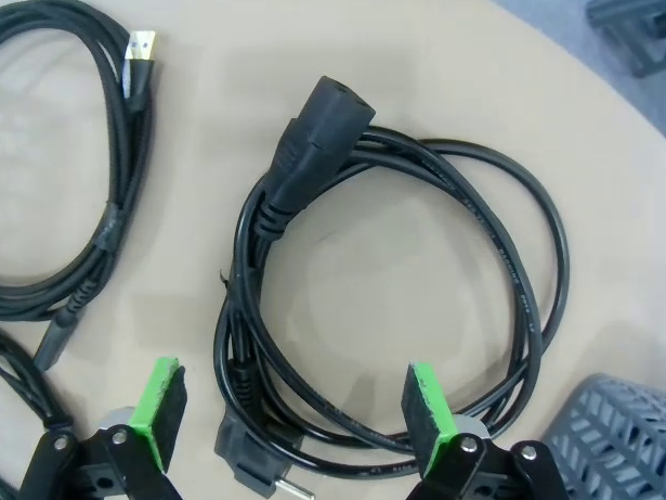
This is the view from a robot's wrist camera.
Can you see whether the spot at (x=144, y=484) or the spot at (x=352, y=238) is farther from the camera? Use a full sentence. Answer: Depth comparison of the spot at (x=144, y=484) and the spot at (x=352, y=238): the farther is the spot at (x=352, y=238).
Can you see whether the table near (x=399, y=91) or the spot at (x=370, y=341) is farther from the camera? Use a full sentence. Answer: Depth comparison of the table near (x=399, y=91) and the spot at (x=370, y=341): the farther is the spot at (x=370, y=341).
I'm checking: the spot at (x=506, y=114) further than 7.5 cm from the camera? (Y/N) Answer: Y
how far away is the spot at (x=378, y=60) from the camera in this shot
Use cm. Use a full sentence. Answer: Seen from the camera, the spot at (x=378, y=60) lies at a depth of 15 cm.
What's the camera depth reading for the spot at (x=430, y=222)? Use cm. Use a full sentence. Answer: The distance from the camera to the spot at (x=430, y=222) comes out to 16 cm.
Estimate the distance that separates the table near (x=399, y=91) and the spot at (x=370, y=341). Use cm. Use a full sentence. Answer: The distance of the table near (x=399, y=91) from the spot at (x=370, y=341) is about 11 cm.
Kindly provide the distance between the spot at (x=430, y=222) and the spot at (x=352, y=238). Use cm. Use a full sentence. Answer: As the crow flies, the spot at (x=430, y=222) to the spot at (x=352, y=238) is 3 cm.
